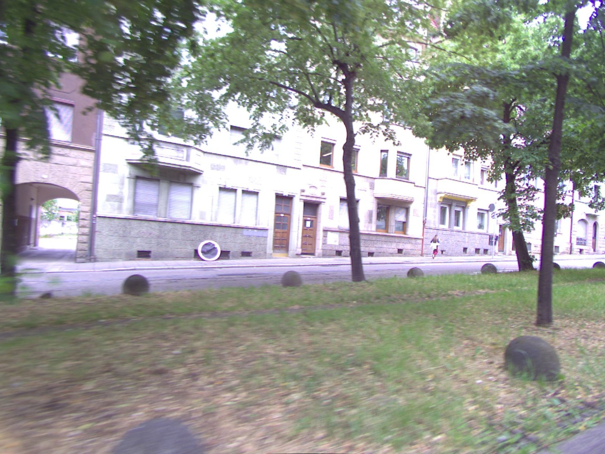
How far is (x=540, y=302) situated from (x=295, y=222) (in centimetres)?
1534

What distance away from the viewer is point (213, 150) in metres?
17.9

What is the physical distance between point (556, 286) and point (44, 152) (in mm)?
10162

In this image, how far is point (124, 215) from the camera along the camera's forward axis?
636 inches

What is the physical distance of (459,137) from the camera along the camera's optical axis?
5794mm

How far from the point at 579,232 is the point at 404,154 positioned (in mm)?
24097

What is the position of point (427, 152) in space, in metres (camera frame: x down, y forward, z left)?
(-4.86, 24.97, -8.42)

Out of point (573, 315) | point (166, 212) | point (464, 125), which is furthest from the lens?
point (166, 212)

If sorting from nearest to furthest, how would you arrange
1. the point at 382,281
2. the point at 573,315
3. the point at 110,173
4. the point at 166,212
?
the point at 573,315, the point at 382,281, the point at 110,173, the point at 166,212

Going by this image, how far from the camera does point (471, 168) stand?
2621 cm

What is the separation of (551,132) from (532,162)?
6731 millimetres

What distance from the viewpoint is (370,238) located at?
22596 mm

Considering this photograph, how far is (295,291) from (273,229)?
12.6 m

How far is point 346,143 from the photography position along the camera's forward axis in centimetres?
954

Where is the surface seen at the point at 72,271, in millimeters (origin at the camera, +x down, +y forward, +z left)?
(1366, 12053, 7304)

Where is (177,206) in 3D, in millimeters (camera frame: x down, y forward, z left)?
(-908, 17400, 5766)

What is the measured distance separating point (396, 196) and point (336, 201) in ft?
13.2

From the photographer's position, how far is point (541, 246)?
5388 mm

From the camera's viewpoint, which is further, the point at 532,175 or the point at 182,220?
the point at 182,220

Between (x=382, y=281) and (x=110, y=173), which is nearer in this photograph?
(x=382, y=281)

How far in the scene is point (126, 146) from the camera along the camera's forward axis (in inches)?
637

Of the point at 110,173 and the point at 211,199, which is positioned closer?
the point at 110,173

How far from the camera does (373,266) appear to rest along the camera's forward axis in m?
16.2
